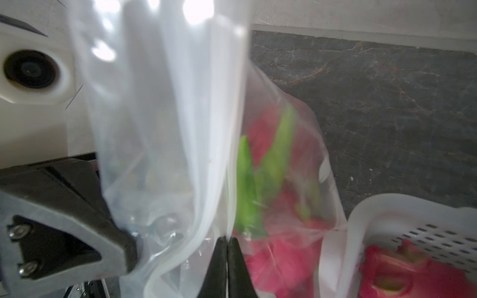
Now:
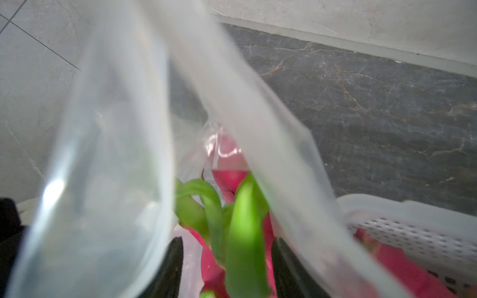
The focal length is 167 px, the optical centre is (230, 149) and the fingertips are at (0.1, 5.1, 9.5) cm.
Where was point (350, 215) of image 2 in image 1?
[387, 217]
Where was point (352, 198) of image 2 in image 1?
[390, 198]
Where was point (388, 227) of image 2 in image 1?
[441, 239]
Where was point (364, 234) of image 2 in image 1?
[410, 246]
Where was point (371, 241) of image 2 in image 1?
[417, 252]
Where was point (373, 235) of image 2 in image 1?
[424, 250]
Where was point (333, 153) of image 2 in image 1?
[380, 157]
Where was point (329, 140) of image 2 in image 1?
[377, 144]
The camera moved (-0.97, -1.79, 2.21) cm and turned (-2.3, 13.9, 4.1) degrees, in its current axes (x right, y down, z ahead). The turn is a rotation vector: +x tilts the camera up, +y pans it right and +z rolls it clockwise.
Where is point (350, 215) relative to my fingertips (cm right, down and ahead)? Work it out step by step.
In image 1: (387, 217)
Lens distortion: small
With the camera's turn undone = (387, 217) rotated by (2.3, -13.9, -4.1) degrees = (326, 191)
Parallax in x = 326 - 350 = -24 px
Pixels from centre = 326 - 230 = 96 px
Depth = (focal length * move right - pixels from centre * move ahead) / parallax = (167 * (-0.97) - 96 * 2.21) / (-24) = (-161.99 - 212.16) / (-24) = -374.15 / (-24) = 15.6 cm
Right of the camera ≈ 11.3 cm
Down from the camera ≈ 5.8 cm
Offset = (right, down, depth) - fingertips = (11.3, 5.8, 15.6) - (0.1, 5.1, 9.5) = (11.2, 0.7, 6.1) cm
If I closed now, would that point be between the fingertips? no
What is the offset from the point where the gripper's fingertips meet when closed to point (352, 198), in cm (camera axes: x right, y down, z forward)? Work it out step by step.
In image 1: (390, 198)
Lens distortion: small
With the camera's turn undone = (390, 198) rotated by (2.3, -13.9, -4.1) degrees = (327, 175)
Parallax in x = 327 - 352 = -25 px
Pixels from centre = 327 - 230 = 97 px
Depth = (focal length * move right - pixels from centre * move ahead) / parallax = (167 * (-0.97) - 97 * 2.21) / (-25) = (-161.99 - 214.37) / (-25) = -376.36 / (-25) = 15.1 cm
Right of the camera ≈ 11.1 cm
Down from the camera ≈ 4.1 cm
Offset = (right, down, depth) - fingertips = (11.1, 4.1, 15.1) - (0.1, 5.1, 9.5) = (11.0, -1.0, 5.6) cm
If I closed now, would that point be between the fingertips? no
